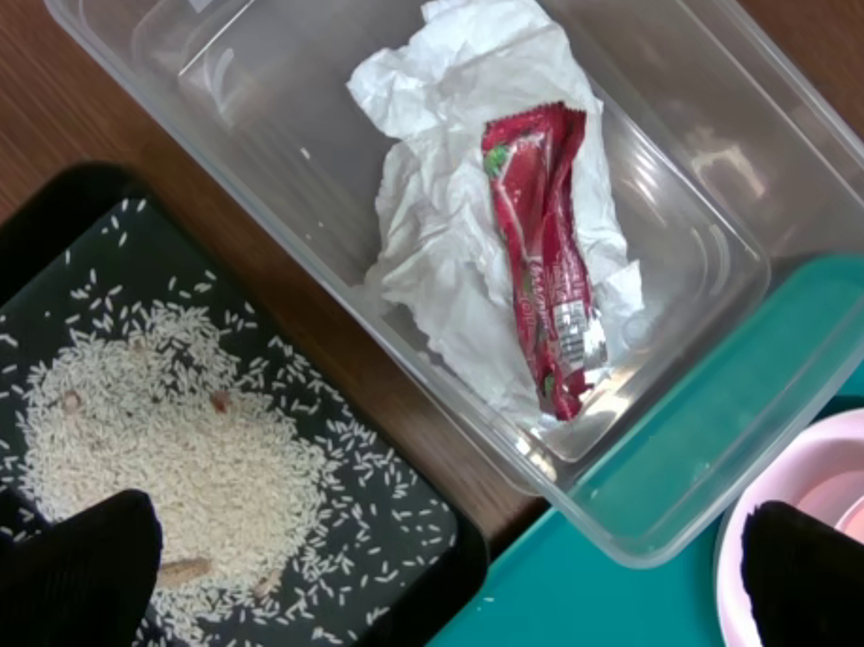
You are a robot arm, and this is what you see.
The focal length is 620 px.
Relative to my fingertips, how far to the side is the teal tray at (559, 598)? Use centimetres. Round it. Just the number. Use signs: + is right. 6
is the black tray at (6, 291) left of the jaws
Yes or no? Yes
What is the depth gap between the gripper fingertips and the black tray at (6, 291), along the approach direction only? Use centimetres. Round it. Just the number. 20
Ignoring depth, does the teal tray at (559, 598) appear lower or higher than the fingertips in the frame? Lower
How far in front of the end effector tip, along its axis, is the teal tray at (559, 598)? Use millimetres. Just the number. 158
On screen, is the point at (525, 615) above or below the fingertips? Below
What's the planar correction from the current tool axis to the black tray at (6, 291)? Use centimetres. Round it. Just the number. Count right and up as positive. [-22, -5]
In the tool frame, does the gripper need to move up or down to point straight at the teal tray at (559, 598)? down
